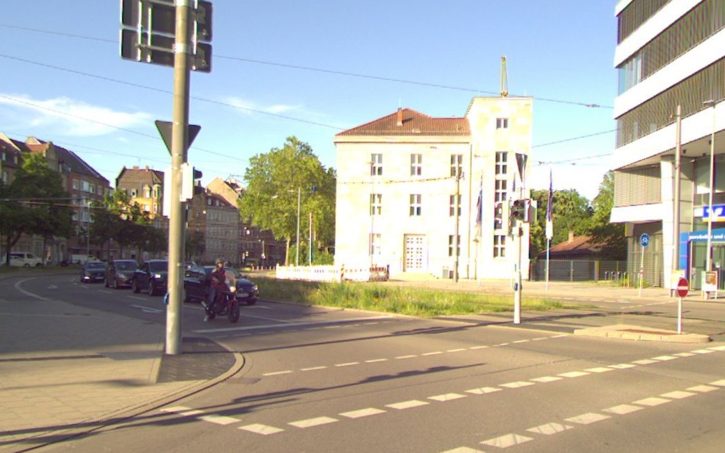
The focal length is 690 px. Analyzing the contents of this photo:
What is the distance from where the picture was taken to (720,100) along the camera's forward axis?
32735 mm

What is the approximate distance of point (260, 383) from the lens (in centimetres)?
928

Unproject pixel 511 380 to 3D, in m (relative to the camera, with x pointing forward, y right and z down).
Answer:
(9.32, 1.99, 1.99)

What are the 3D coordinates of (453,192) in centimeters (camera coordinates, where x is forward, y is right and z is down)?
(6320, 808, -288)

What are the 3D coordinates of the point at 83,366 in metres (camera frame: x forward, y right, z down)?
(9.87, -4.11, 1.99)

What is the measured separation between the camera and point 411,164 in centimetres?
6358

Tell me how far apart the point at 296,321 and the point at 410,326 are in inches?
136

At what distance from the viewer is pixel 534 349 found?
13046 millimetres

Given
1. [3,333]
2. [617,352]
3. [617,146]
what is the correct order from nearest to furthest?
1. [617,352]
2. [3,333]
3. [617,146]

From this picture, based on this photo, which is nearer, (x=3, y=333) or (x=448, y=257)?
(x=3, y=333)

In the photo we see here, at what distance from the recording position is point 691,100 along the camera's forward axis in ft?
135

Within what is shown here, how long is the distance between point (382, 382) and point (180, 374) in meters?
2.91

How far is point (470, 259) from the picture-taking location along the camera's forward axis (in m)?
61.7

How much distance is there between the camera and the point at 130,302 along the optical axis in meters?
27.1

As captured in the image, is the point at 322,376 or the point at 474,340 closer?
the point at 322,376

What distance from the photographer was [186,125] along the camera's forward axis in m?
12.2

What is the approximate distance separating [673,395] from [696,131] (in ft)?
117

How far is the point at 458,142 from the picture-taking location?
207ft

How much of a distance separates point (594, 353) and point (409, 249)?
51.0 metres

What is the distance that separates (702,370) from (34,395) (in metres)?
9.19

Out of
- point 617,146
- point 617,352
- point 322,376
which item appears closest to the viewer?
point 322,376

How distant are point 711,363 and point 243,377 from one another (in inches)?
286
